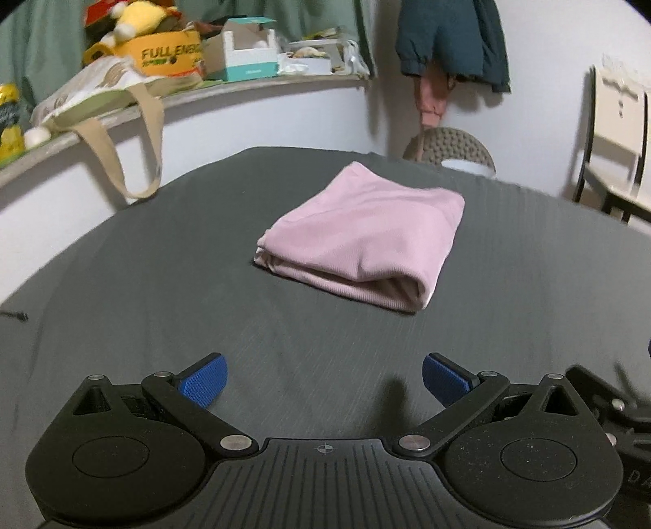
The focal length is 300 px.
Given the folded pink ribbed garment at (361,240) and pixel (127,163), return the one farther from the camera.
pixel (127,163)
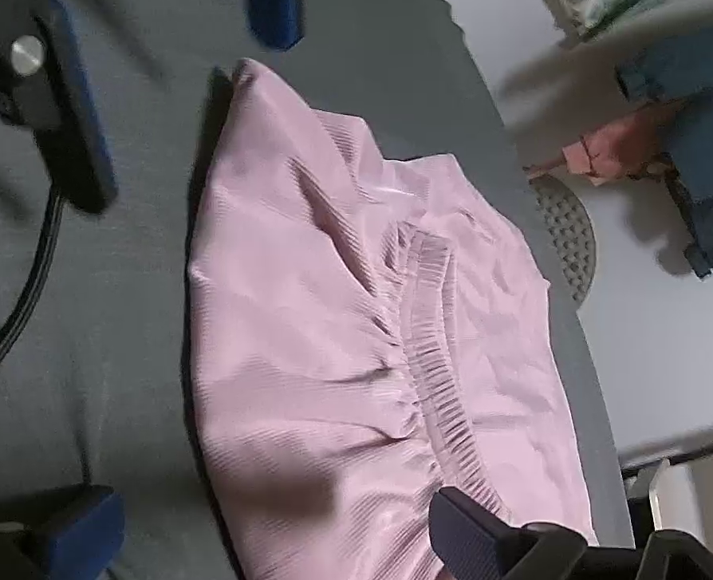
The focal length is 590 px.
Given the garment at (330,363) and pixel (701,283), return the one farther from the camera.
pixel (701,283)
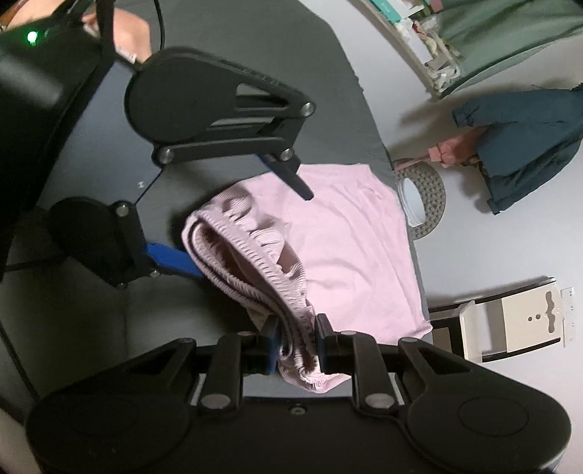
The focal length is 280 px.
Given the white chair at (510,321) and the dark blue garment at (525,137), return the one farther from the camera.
white chair
